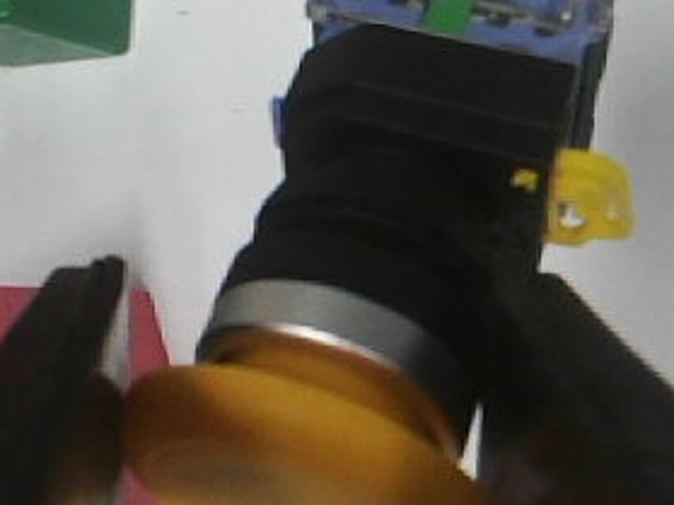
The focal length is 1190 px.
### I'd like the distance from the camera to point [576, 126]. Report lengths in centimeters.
14.0

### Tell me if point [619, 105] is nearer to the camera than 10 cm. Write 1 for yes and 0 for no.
0

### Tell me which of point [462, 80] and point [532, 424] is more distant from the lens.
point [462, 80]

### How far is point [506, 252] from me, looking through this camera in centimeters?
12.6

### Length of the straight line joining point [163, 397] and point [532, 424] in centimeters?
3.2

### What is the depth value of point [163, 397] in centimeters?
10.9

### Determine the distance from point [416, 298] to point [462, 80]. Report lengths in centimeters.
2.8

